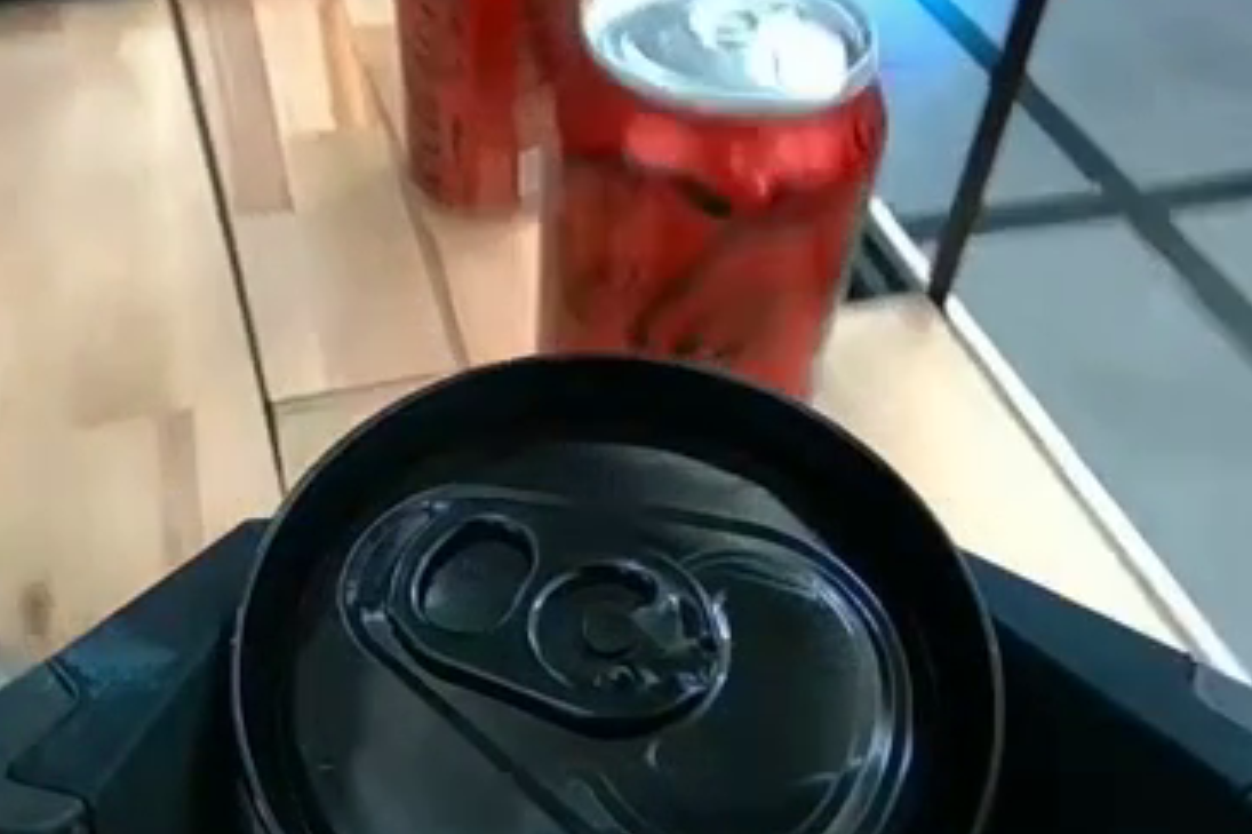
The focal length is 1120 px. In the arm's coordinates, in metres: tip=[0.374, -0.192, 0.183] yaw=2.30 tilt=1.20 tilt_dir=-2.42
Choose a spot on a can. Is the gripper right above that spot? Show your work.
Can: at (722, 108)
Where the gripper would land: (609, 581)
Offset right in the picture ≈ 0.028 m
Offset up in the picture ≈ 0.106 m
Picture right, in the arm's axes = (cos(yaw), sin(yaw)) = (cos(2.30), sin(2.30)) = (-0.666, 0.746)
Picture up, in the arm's axes = (-sin(yaw), cos(yaw)) = (-0.746, -0.666)
Move = offset right × picture right + offset up × picture up = 0.028 × (-0.666, 0.746) + 0.106 × (-0.746, -0.666) = (-0.098, -0.050) m
New position = tip + move = (0.374, -0.192) + (-0.098, -0.050) = (0.276, -0.242) m
Distance to move = √((-0.098)² + (-0.050)²) = 0.110 m
Lined up (within 0.02 m)? 0.110 ≥ 0.02, so no
